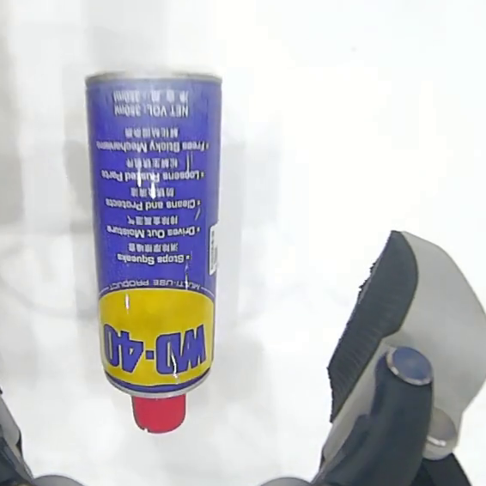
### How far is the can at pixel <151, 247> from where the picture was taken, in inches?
7.8in.

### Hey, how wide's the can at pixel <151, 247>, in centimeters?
6.1cm.

